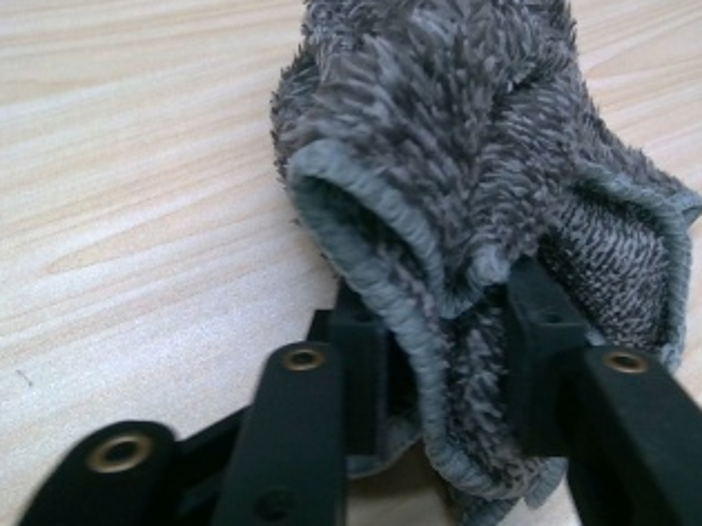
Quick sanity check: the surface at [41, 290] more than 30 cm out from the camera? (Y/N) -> N
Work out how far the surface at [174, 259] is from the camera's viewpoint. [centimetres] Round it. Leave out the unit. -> 13
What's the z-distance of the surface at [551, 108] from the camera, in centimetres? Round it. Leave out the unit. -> 9
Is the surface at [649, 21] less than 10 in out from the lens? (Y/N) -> Y
